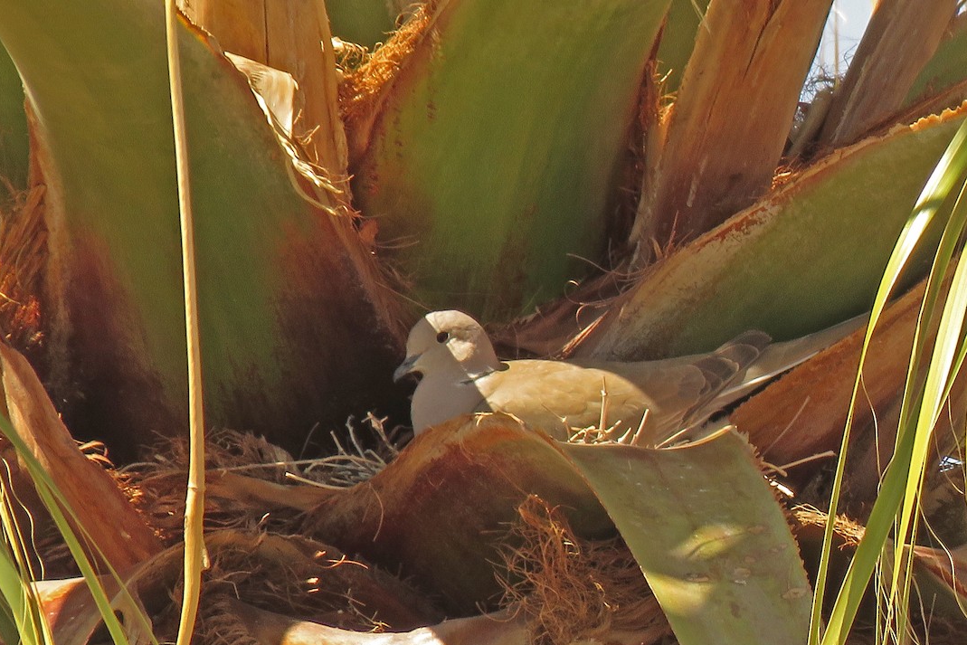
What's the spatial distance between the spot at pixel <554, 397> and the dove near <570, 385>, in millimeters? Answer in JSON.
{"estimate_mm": 31}
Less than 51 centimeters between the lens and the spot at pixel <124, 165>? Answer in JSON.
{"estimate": false}
